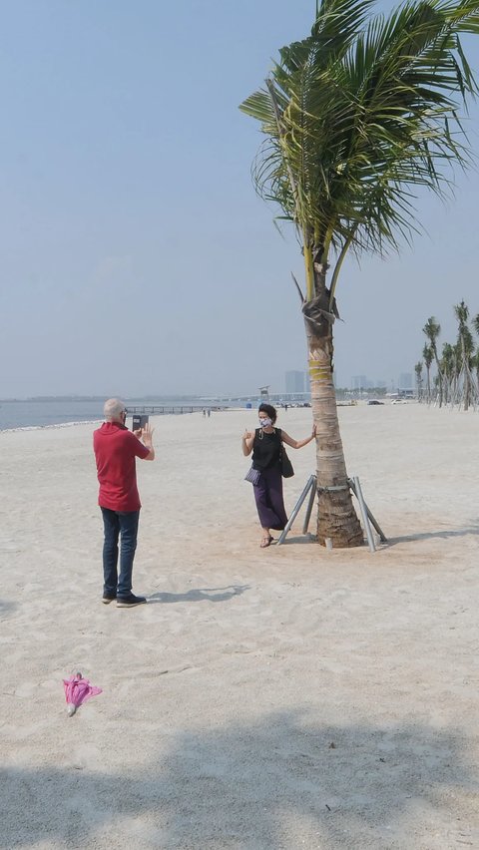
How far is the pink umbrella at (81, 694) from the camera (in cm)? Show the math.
Edge pixels: (68, 715), (100, 688)
True size ~ 25.4 cm
Size in pixels = sqrt((100 - 68)**2 + (715 - 688)**2) = 42 px
Focal length ~ 670 px
Depth = focal length * true size / size in pixels = 670 * 25.4 / 42 = 405.2 cm
